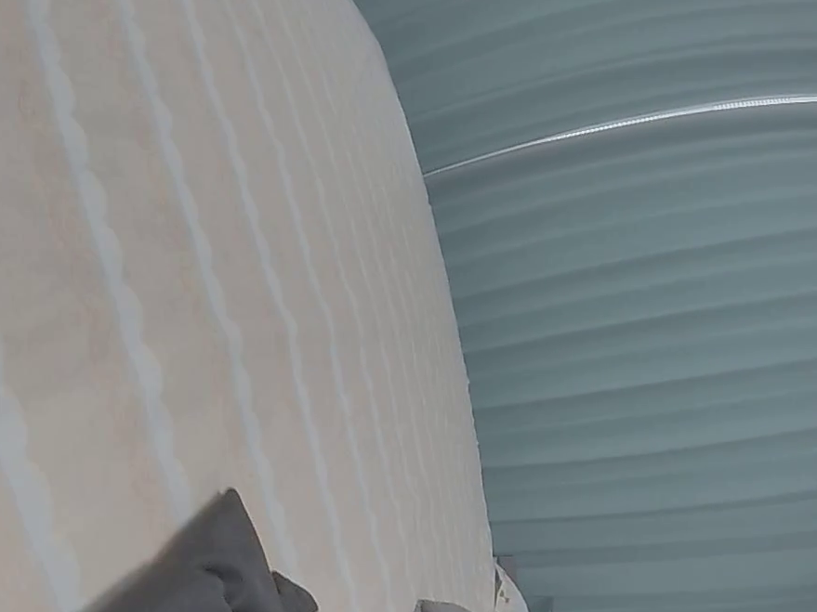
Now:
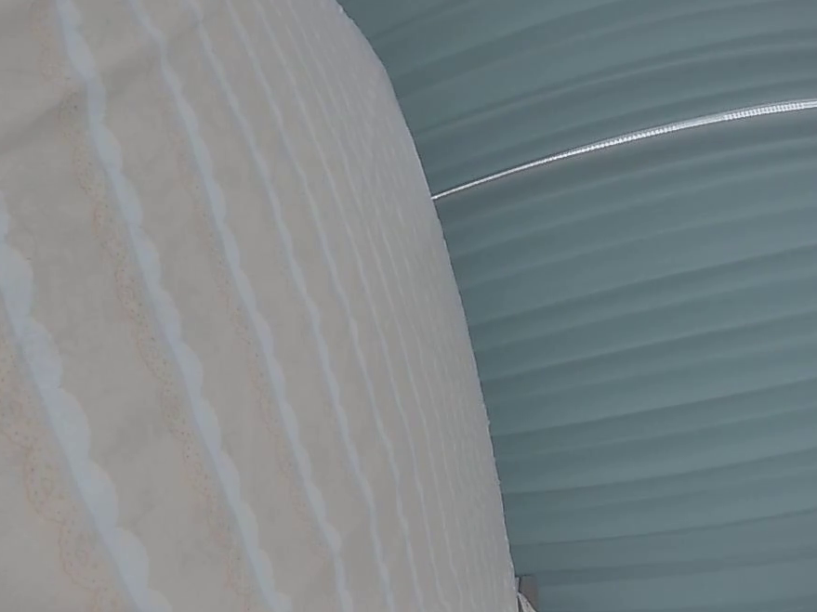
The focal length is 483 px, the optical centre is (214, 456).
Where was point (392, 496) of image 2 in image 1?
[358, 342]
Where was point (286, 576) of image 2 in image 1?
[241, 312]
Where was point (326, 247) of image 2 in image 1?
[301, 117]
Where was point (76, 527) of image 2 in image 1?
[56, 143]
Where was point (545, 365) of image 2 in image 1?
[529, 340]
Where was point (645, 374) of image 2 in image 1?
[628, 353]
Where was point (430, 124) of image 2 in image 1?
[428, 106]
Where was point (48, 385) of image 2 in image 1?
[54, 57]
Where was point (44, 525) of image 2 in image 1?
[32, 126]
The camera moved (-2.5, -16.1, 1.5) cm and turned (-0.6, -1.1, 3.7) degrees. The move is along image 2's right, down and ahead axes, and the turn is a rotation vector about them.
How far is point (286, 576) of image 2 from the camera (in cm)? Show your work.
In image 1: (241, 312)
Lens distortion: small
Corrected for the turn = (241, 312) rotated by (0.6, 1.1, -3.7) degrees = (241, 305)
Disparity in y = 305 − 576 = -271 px
Pixels from centre = 305 − 456 = -151 px
Depth = (focal length × move down − pixels from centre × move ahead) / disparity = (483 × (-16.1) − (-151) × 1.5) / (-271) = (-7776.3 − (-226.5)) / (-271) = -7549.8 / (-271) = 27.9 cm
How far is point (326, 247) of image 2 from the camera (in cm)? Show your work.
In image 1: (301, 117)
Lens distortion: too large to triangulate
Estimated depth ≈ 39.1 cm
